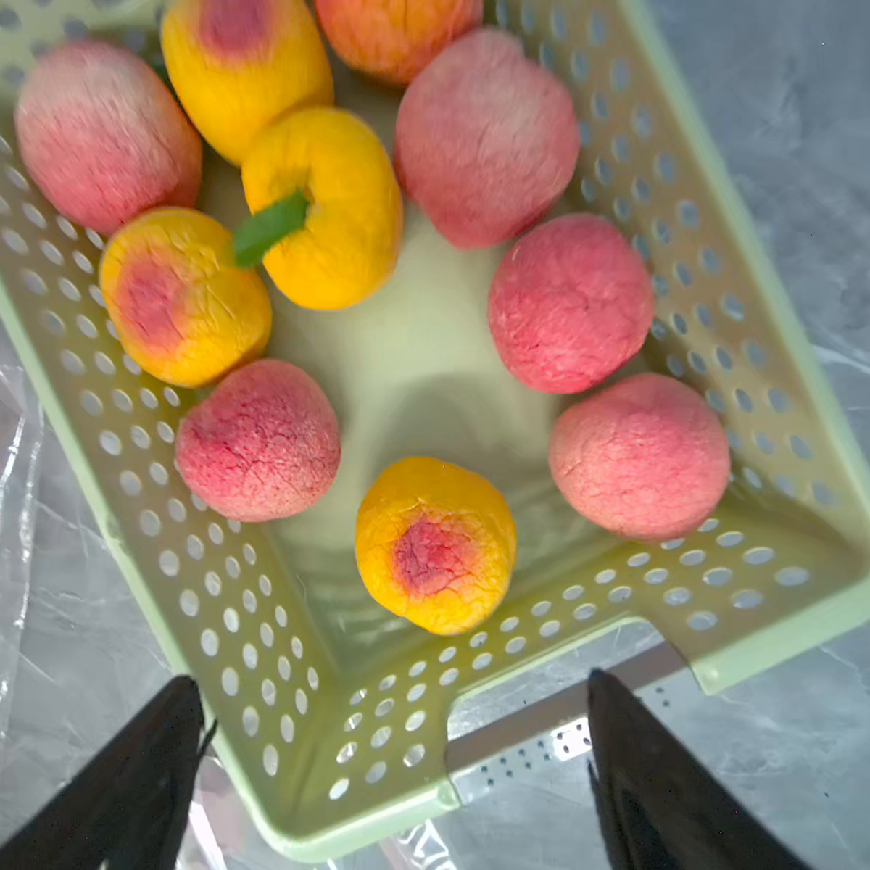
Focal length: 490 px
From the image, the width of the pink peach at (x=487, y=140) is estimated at 6.4 cm.
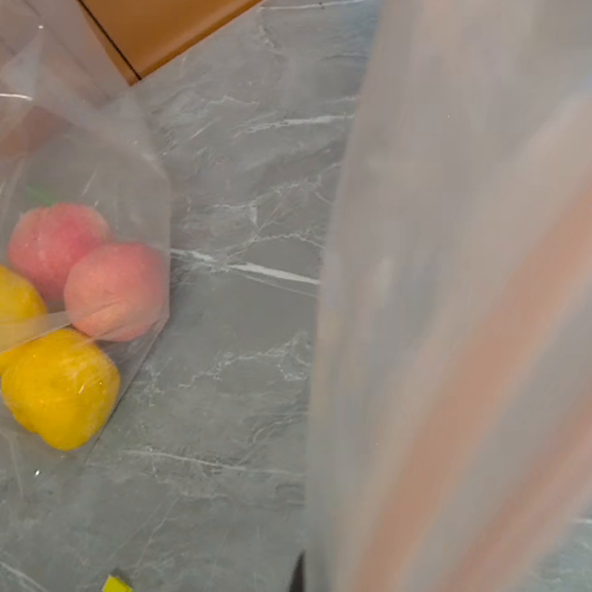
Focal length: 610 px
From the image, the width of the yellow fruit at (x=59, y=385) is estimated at 6.1 cm.
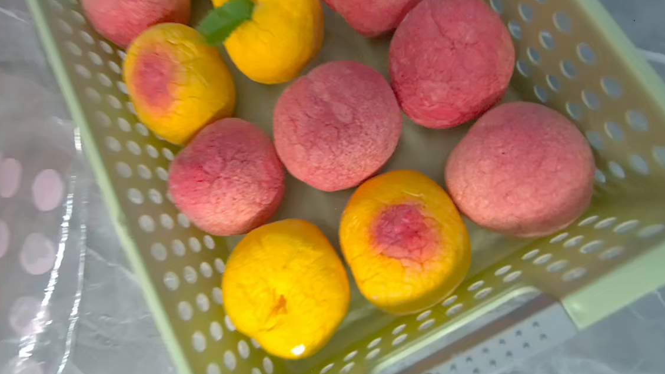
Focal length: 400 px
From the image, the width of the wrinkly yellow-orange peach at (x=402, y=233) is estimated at 5.5 cm.
